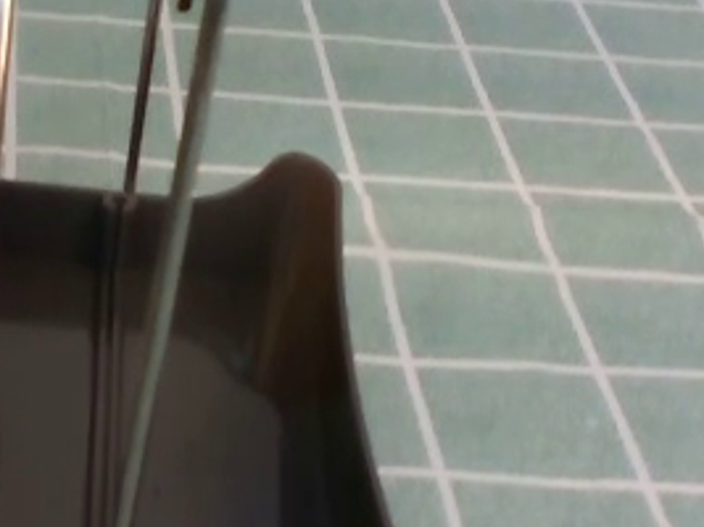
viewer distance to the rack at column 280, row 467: 40 centimeters
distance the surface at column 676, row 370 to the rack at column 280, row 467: 14 centimeters
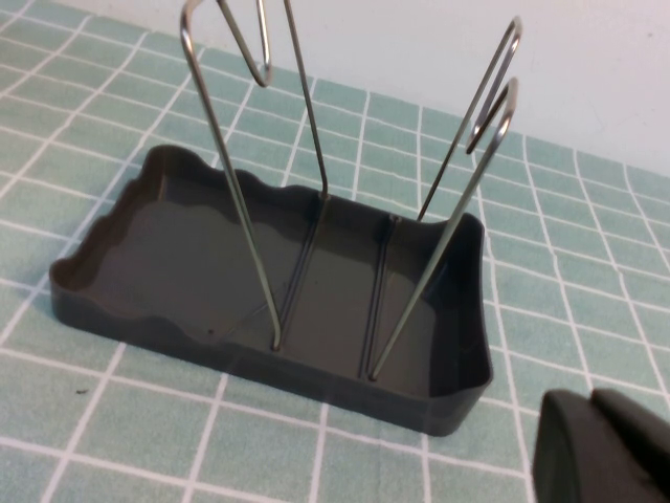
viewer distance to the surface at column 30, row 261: 36 centimeters
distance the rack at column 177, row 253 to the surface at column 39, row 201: 9 centimeters
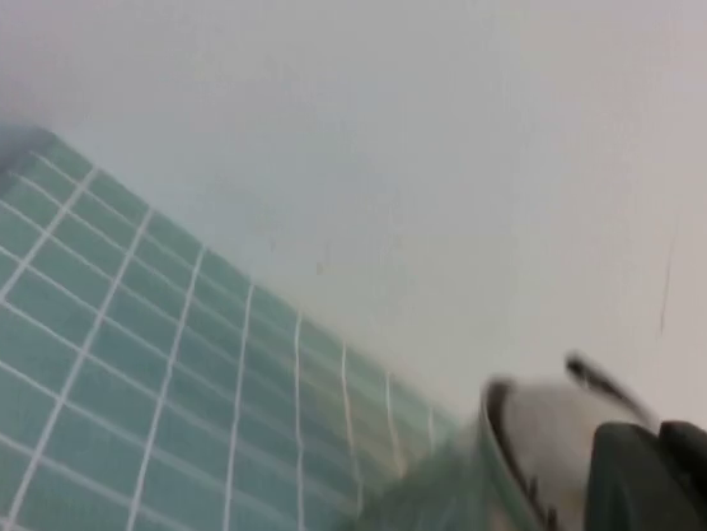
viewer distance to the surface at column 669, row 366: 68 centimeters
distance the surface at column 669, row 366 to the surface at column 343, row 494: 36 centimeters
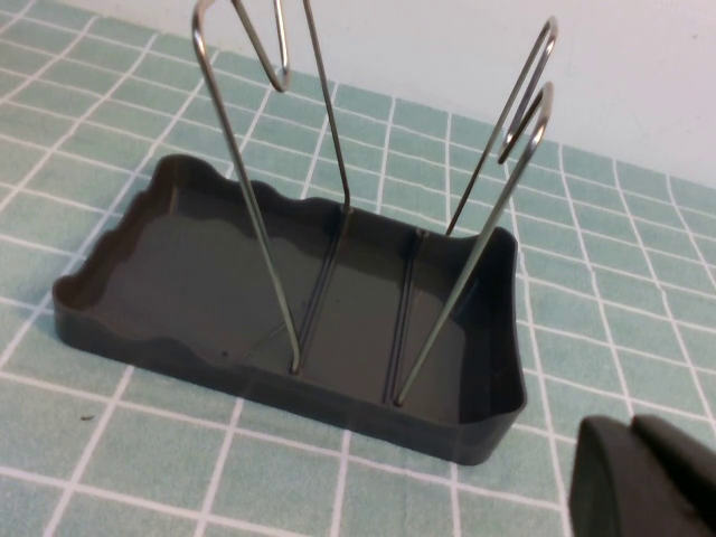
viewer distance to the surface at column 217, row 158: 50 centimeters
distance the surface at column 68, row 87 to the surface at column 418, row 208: 28 centimeters
